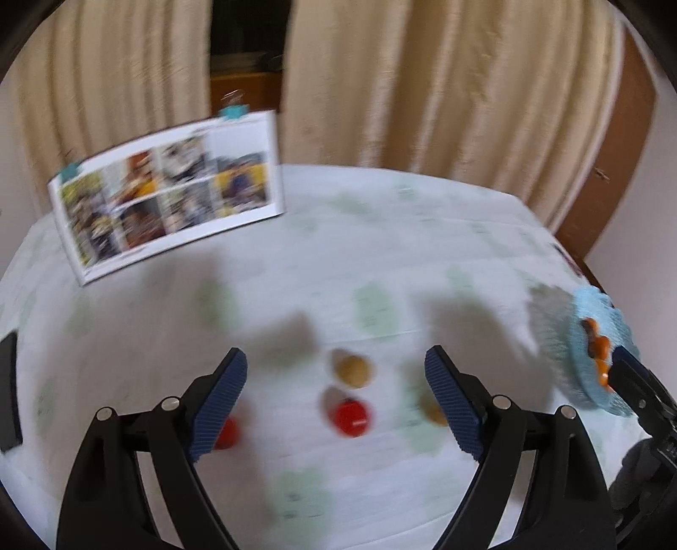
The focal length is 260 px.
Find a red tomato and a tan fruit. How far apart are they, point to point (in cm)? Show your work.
Red tomato: at (350, 417), depth: about 16.0 cm
Tan fruit: at (352, 369), depth: about 18.7 cm
Gap across the image: about 2.7 cm
Depth gap = 18.7 - 16.0 = 2.7 cm
Total distance = sqrt(gap across the image^2 + depth gap^2) = sqrt(2.7^2 + 2.7^2) = 3.8 cm
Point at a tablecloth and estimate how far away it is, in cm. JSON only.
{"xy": [381, 262], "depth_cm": 29.9}
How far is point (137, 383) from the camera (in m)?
0.162
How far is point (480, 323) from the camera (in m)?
0.256
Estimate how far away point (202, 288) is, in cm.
24.2
